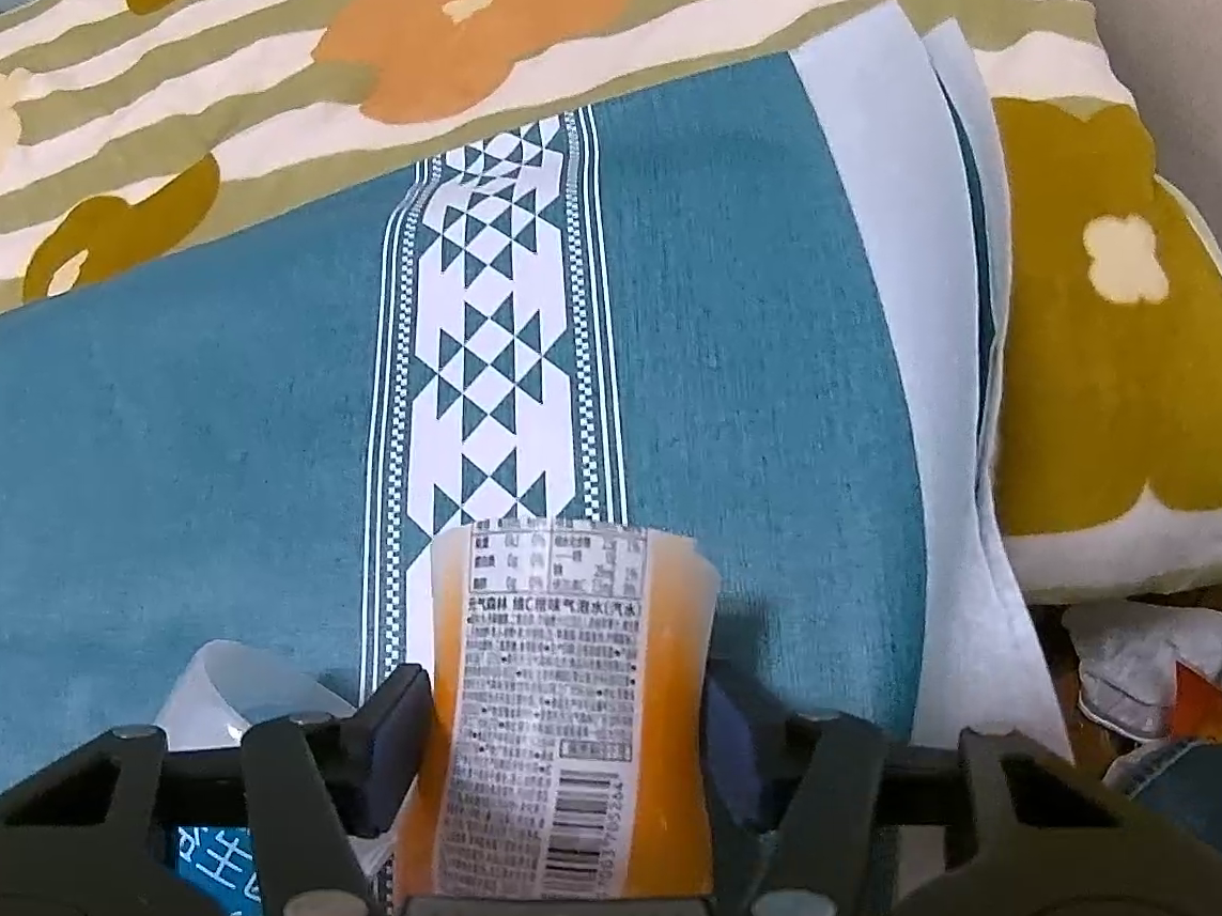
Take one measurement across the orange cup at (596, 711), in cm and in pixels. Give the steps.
Real size ~ 4.1 cm
Edges: (435, 708), (701, 714)
Size in the image = sqrt((701 - 435)**2 + (714 - 708)**2) = 266 px
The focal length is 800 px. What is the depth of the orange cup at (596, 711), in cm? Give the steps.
Distance = focal length * real size / size in the image = 800 * 4.1 / 266 = 12.3 cm
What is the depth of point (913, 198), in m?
0.184
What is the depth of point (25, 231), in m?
0.642
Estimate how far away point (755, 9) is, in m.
0.474
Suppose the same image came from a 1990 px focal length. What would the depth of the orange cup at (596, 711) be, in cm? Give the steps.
Distance = focal length * real size / size in the image = 1990 * 4.1 / 266 = 30.7 cm
